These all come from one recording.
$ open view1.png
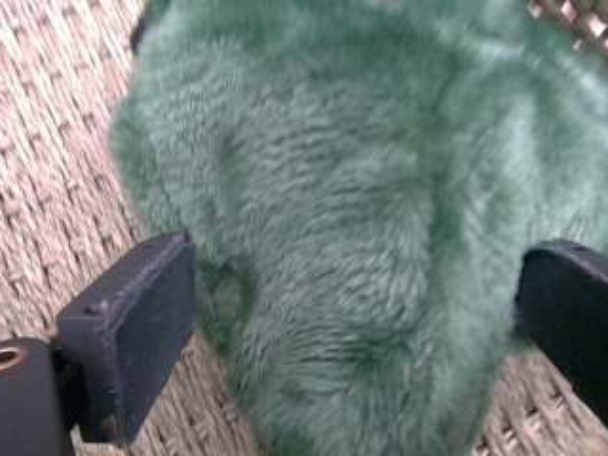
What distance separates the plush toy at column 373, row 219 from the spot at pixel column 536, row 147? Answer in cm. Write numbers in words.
Five centimetres.
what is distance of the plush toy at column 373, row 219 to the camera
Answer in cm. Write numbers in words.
Nine centimetres.
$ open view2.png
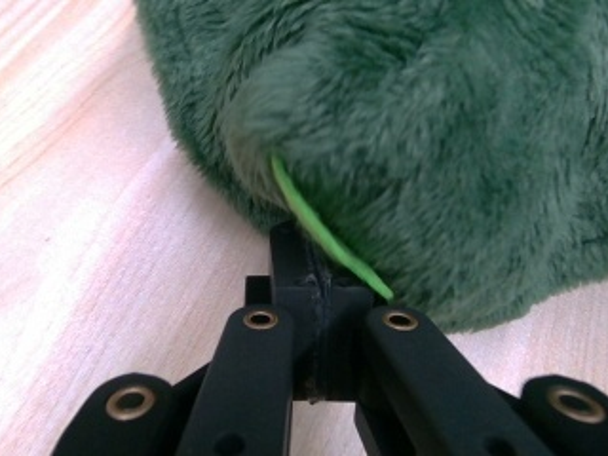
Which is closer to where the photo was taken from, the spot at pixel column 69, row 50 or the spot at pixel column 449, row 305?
The spot at pixel column 449, row 305.
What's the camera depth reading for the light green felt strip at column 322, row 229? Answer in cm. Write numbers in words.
Eight centimetres.
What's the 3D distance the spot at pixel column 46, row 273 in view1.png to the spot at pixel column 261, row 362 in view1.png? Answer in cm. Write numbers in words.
Ten centimetres.
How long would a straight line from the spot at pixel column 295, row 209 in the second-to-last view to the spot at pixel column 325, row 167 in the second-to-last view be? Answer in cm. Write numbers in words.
One centimetre.
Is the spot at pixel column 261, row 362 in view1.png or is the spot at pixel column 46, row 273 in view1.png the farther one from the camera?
The spot at pixel column 46, row 273 in view1.png.
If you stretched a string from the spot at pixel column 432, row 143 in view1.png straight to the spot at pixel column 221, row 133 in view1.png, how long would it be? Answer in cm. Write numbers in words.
Five centimetres.
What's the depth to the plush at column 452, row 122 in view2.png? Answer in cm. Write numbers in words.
Nine centimetres.
